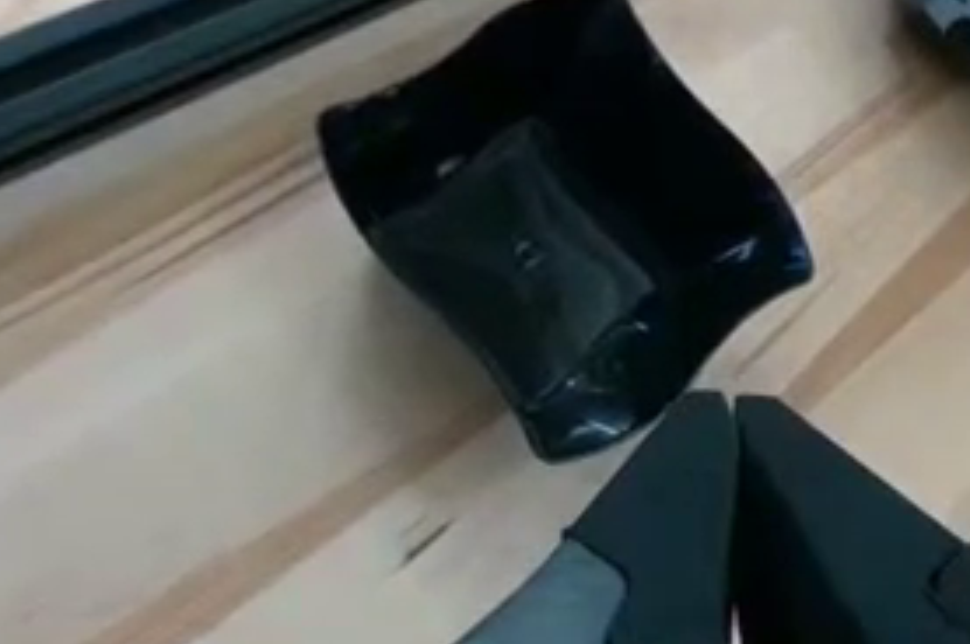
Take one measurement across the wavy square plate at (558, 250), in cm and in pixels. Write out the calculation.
Actual size ≈ 8.5 cm
Opposite edges: (445, 59), (697, 368)
Size in the image = √((697 - 445)² + (368 - 59)²) = 399 px
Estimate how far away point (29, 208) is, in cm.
22.5
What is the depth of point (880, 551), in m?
0.073
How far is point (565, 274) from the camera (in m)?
0.270
